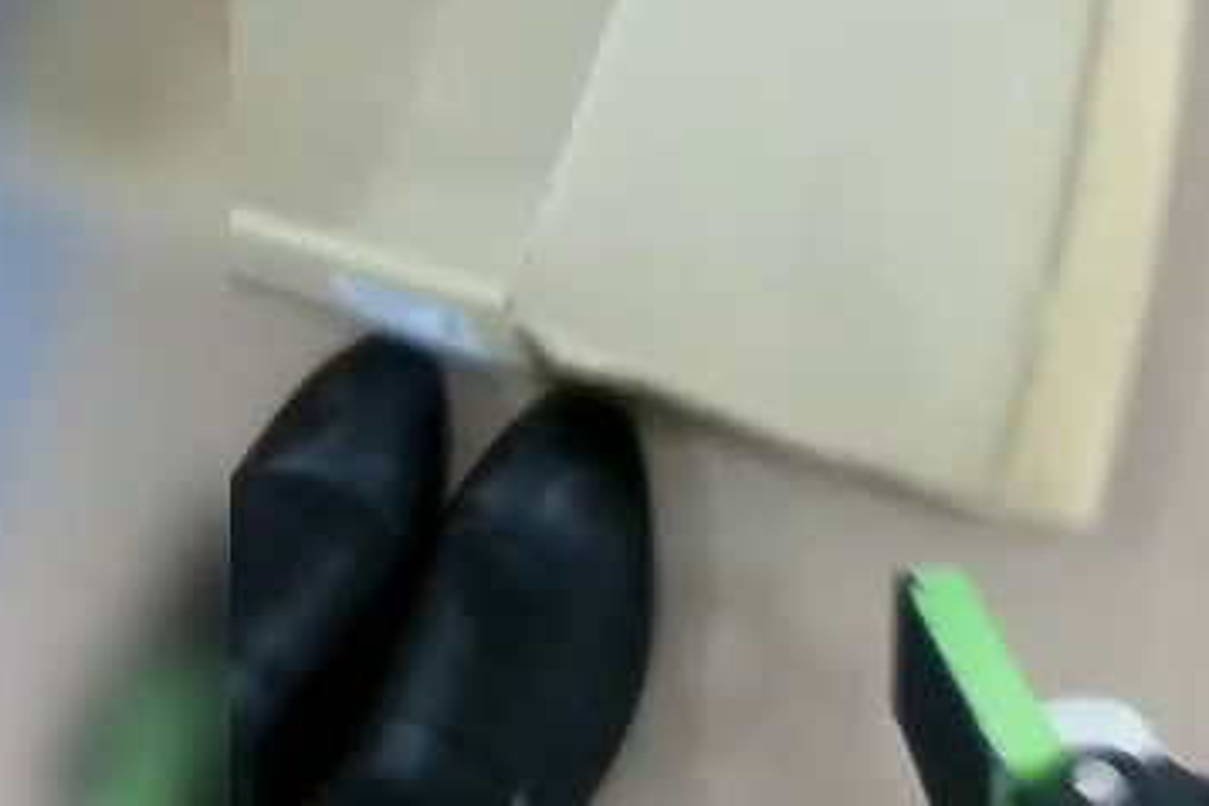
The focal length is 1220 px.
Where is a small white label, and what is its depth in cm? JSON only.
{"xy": [377, 296], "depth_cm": 40.3}
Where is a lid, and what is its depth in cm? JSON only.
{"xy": [797, 235], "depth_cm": 40.3}
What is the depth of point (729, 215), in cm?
39.3
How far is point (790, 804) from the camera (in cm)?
41.7
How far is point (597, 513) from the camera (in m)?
0.427
